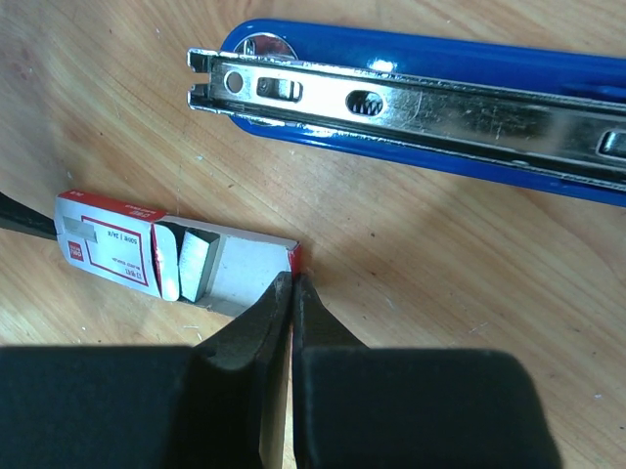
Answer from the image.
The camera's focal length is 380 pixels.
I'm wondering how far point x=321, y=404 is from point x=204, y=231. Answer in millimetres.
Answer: ~136 mm
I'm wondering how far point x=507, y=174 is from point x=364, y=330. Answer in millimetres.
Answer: ~78 mm
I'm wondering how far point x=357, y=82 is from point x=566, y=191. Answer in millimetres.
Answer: ~61 mm
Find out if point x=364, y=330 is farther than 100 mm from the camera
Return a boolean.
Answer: True
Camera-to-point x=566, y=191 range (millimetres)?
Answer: ~97 mm
